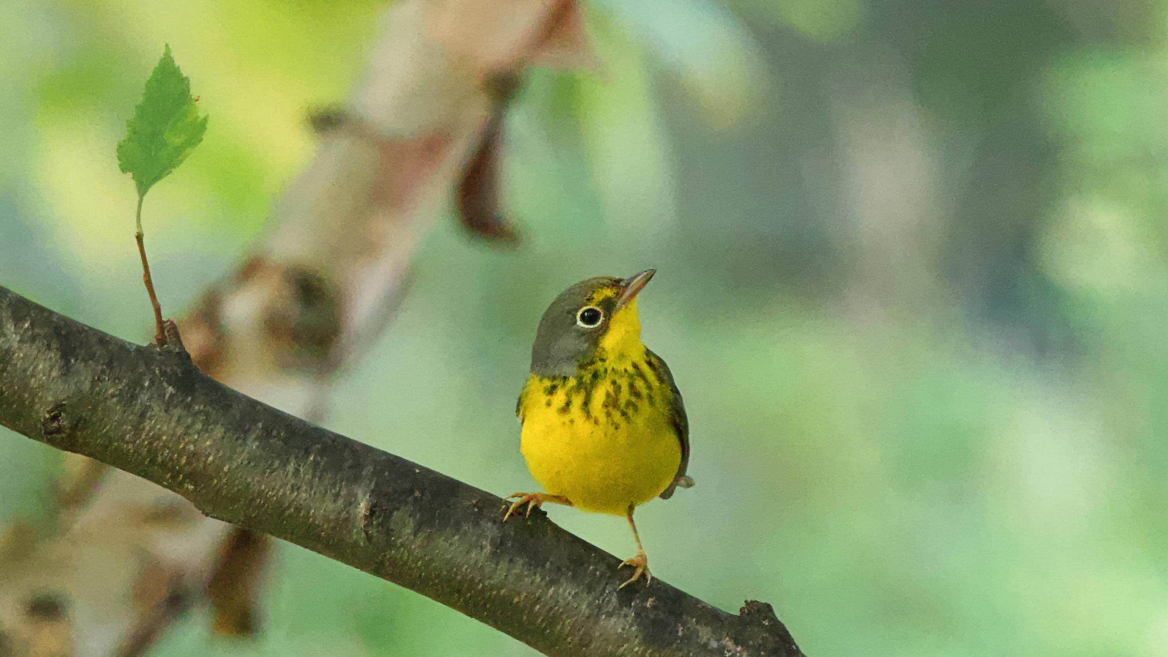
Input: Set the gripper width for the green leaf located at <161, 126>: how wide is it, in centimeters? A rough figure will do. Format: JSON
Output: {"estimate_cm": 2}
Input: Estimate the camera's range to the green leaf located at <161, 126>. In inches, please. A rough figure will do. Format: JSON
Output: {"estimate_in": 13}
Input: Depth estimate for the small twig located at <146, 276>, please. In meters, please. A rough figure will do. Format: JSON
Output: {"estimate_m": 0.33}
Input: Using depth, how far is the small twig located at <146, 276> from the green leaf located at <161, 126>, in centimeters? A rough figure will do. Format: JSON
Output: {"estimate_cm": 4}
